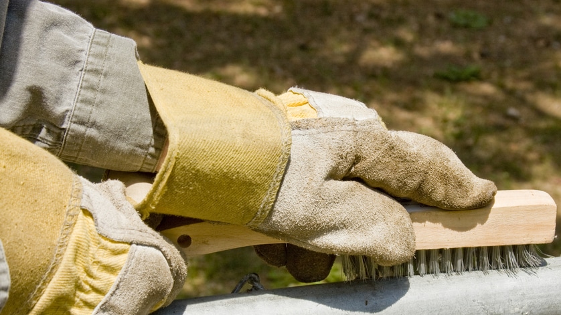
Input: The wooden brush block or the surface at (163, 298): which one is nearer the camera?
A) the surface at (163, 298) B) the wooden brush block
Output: A)
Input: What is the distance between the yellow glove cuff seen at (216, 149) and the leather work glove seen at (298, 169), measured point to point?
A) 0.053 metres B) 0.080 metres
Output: A)
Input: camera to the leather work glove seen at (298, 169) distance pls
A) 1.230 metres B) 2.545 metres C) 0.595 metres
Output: C)
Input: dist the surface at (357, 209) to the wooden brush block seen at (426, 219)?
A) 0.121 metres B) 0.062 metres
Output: B)
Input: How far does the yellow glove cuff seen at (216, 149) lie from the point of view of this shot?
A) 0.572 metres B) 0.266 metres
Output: A)
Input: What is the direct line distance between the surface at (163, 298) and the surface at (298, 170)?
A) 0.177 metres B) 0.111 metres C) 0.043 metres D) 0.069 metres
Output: B)
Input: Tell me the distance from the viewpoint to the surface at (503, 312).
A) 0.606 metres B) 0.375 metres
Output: A)
